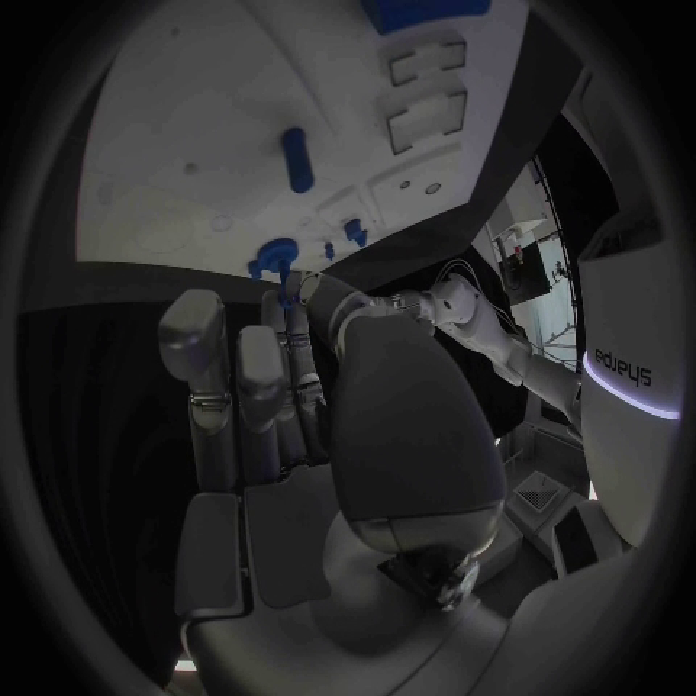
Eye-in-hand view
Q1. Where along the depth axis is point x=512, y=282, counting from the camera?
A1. It's about 131 centimeters away.

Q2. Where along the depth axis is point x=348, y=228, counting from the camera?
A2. It's about 24 centimeters away.

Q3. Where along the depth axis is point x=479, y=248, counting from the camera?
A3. It's about 130 centimeters away.

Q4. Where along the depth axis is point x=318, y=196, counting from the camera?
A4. It's about 18 centimeters away.

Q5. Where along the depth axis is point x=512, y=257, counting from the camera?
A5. It's about 127 centimeters away.

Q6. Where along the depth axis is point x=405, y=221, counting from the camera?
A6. It's about 29 centimeters away.

